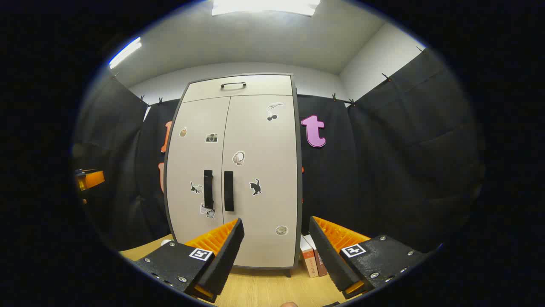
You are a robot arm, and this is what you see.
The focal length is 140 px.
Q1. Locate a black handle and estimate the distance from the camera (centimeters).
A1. (233, 85), 54.6 cm

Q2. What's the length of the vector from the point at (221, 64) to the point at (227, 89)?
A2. Approx. 247.7 cm

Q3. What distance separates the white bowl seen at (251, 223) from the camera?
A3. No white bowl in view, so I can't say.

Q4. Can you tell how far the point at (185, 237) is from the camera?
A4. Approx. 41.6 cm

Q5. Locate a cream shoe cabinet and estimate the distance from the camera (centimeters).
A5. (255, 140), 48.3 cm

